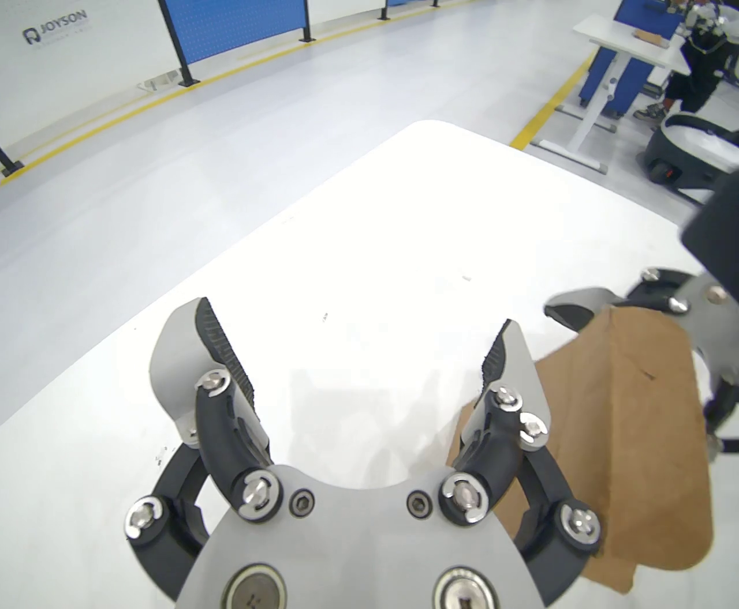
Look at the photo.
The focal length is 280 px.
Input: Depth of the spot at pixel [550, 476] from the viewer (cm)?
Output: 7.2
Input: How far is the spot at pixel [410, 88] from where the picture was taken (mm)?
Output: 2145
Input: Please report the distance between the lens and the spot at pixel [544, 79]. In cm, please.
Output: 235.0
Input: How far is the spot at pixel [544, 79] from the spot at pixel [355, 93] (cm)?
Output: 180.3
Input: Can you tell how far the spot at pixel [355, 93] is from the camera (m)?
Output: 2.076
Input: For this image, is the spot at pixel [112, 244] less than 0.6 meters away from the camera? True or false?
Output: False.
